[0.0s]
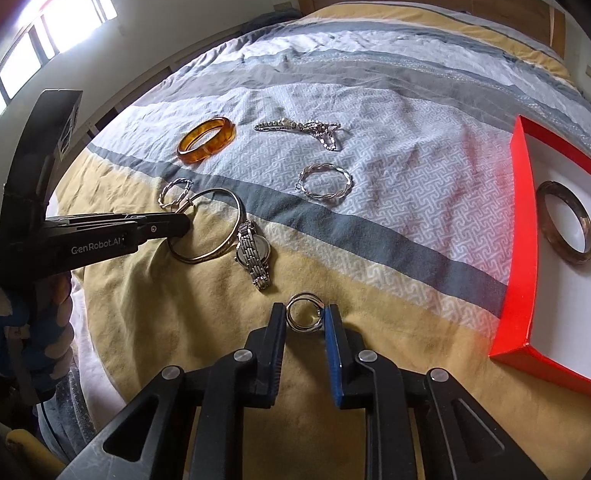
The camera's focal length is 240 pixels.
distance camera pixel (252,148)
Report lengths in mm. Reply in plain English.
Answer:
Roughly 211 millimeters from the viewpoint.
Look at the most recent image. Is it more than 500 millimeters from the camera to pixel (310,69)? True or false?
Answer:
false
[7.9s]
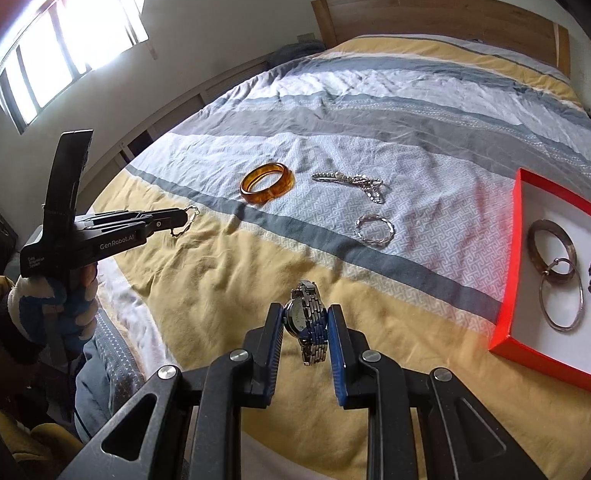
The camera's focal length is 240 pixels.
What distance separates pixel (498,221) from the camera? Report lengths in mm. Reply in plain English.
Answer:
Roughly 181 millimeters from the viewpoint.
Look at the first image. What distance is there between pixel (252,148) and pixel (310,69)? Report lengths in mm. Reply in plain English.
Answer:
I get 237 millimeters.
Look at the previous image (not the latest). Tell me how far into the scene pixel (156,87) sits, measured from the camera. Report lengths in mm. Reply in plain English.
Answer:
About 601 millimeters from the camera.
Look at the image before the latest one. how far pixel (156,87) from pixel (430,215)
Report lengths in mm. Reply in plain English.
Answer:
909 millimeters or so.
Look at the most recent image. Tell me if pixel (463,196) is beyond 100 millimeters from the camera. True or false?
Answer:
true
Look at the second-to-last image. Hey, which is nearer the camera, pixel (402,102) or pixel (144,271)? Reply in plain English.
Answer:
Pixel (144,271), it seems.
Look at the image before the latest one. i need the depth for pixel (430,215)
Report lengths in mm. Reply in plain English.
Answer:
Looks like 135 millimeters.
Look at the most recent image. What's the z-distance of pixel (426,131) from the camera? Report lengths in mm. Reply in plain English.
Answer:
316 millimeters from the camera.
